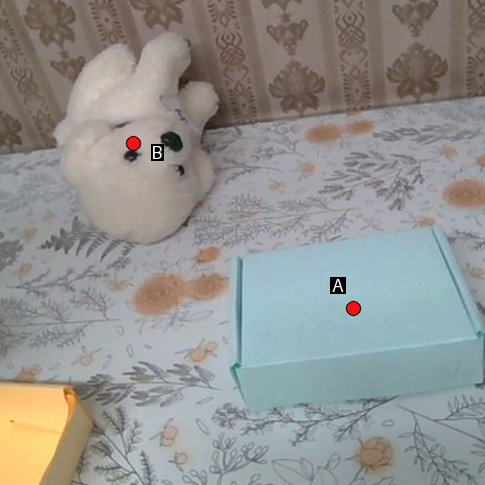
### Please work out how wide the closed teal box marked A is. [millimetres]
151 millimetres

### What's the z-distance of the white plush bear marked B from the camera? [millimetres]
479 millimetres

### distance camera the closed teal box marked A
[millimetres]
343 millimetres

